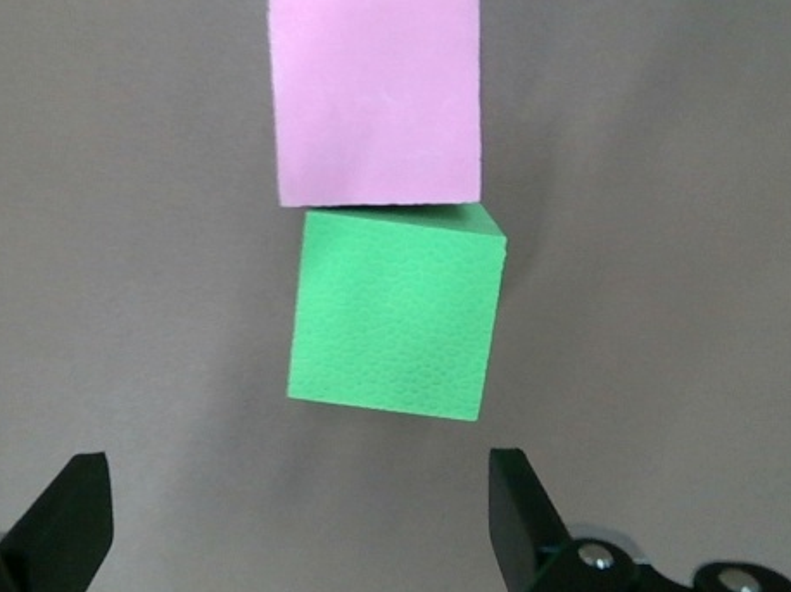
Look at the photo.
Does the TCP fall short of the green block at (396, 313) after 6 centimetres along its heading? No.
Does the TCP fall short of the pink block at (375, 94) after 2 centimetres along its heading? Yes.
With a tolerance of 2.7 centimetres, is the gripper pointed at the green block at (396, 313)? No.
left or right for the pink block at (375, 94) The side of the gripper that the pink block at (375, 94) is on is the right.
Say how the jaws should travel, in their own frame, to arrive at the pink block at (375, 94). The TCP reaches the pink block at (375, 94) after a tool-frame translation of 2.0 centimetres right, 9.2 centimetres up and 3.8 centimetres forward.
